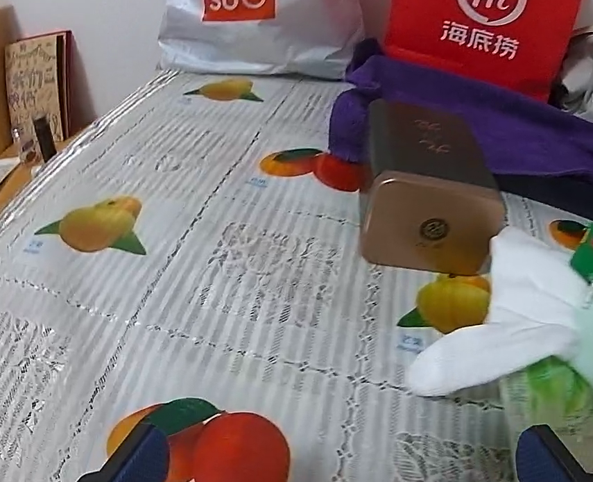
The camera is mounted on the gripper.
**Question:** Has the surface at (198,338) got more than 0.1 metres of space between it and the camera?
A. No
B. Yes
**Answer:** B.

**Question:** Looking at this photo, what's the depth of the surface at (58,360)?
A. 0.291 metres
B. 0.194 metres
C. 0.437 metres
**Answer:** B.

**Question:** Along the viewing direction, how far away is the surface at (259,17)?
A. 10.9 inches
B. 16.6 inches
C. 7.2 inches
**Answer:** B.

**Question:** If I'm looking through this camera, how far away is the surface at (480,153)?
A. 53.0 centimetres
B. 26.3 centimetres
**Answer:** B.

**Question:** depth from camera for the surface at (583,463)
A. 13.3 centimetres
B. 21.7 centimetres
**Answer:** A.

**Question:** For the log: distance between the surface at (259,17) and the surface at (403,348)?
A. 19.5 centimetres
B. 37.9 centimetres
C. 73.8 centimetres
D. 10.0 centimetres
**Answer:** B.

